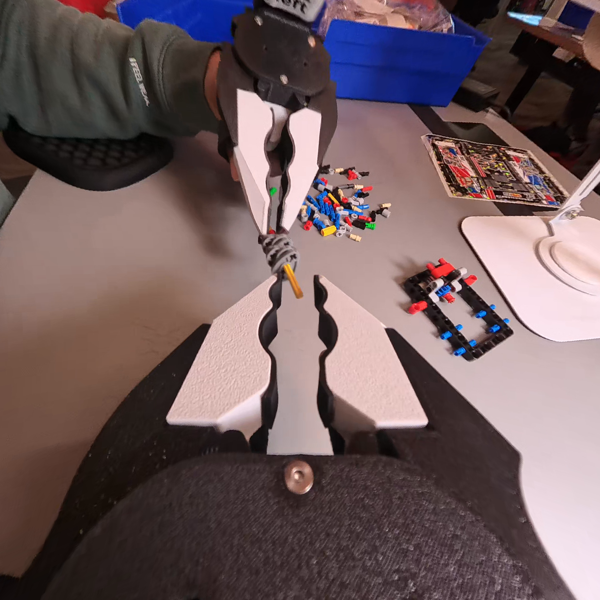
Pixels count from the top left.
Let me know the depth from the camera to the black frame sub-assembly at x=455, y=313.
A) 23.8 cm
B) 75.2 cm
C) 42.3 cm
A
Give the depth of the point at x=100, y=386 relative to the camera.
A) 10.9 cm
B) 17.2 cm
B
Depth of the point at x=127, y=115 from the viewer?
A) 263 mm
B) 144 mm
A
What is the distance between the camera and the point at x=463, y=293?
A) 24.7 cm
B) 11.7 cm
A
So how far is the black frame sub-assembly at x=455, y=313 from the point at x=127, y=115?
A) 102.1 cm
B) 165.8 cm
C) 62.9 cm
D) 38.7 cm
D
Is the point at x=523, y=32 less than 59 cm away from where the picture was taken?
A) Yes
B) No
B
